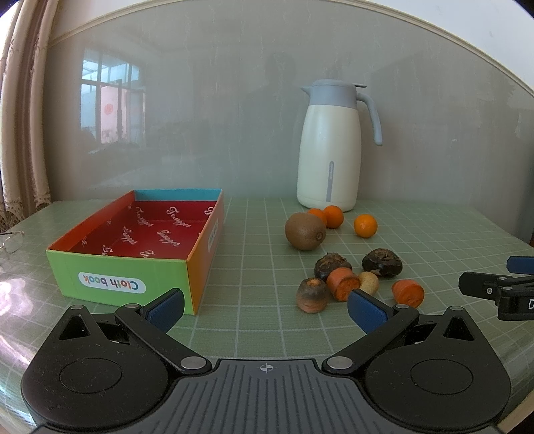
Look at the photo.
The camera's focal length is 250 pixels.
Input: In a depth map coloured red for near and blue for far, would the brown kiwi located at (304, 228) be bluer than the orange carrot chunk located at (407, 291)?
Output: Yes
Input: Advising a photographer using on-camera flash on two matching objects: which risks being underexposed, the orange carrot chunk or the white jug?
Output: The white jug
Input: Which side edge, right or left, could the orange carrot chunk reach with the shorter sideways trip?
Output: Right
Input: If I tell a helper to swap the orange carrot chunk with the brown kiwi, in which direction would they carry the orange carrot chunk across the image, left or right?
Output: Left
Input: A scanner reads this picture one horizontal line at a time, beginning with the top line. Which of the white jug or the brown kiwi does it reach first?
Output: The white jug
Input: When handing tools across in bottom-to-top image order, which of the white jug or the orange carrot chunk passes over first?
Output: The orange carrot chunk
